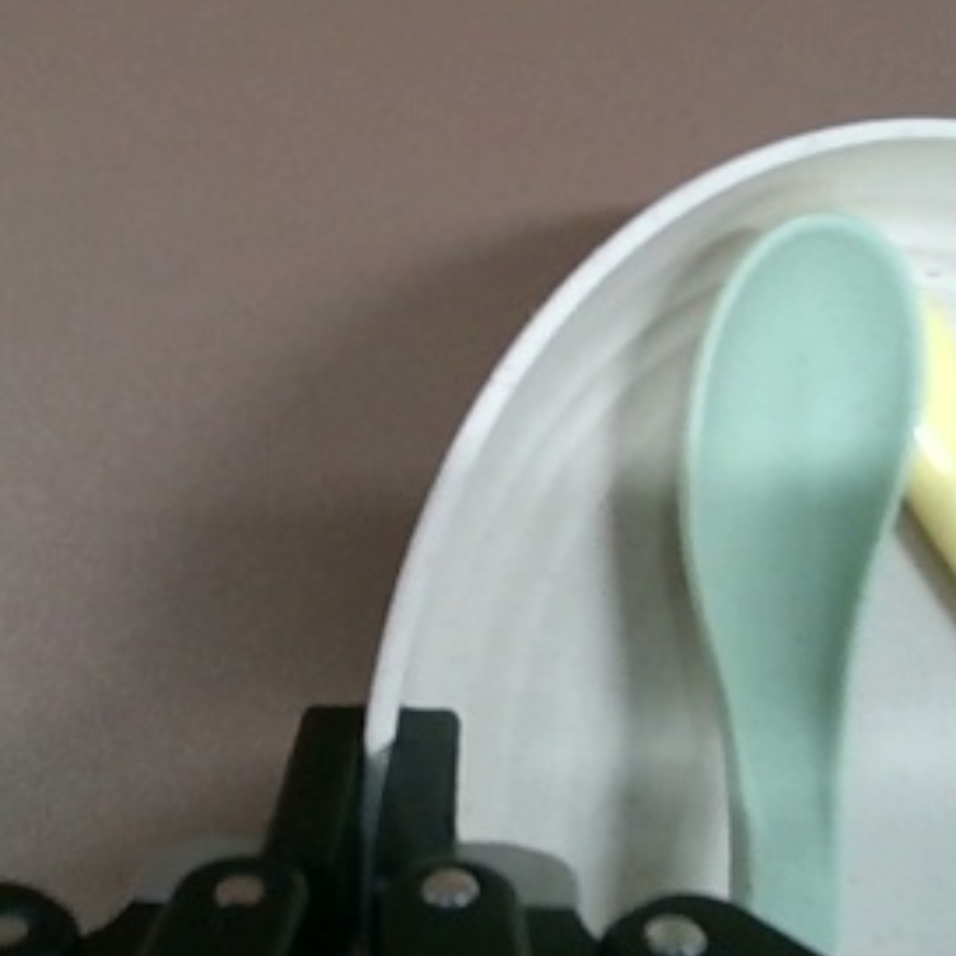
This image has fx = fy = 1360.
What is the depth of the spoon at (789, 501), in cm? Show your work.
Real size ~ 8.6 cm
Endpoints: (732, 862), (835, 215)
Size in the image = sqrt((835 - 732)**2 + (862 - 215)**2) = 655 px
Depth = focal length * real size / size in the image = 1360 * 8.6 / 655 = 17.9 cm
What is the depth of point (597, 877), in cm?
17.4
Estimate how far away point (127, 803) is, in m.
0.202
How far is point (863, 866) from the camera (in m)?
0.197
